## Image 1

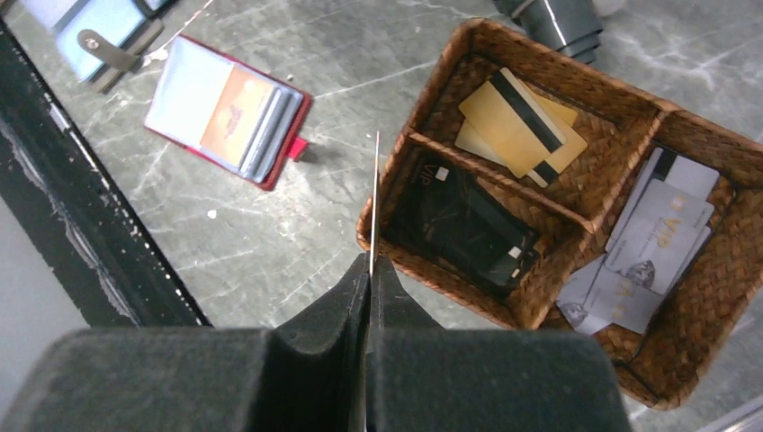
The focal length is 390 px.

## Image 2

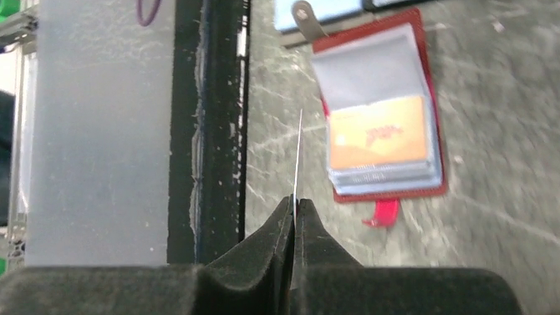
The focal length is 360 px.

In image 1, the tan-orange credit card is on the left.
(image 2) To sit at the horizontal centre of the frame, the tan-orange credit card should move left.
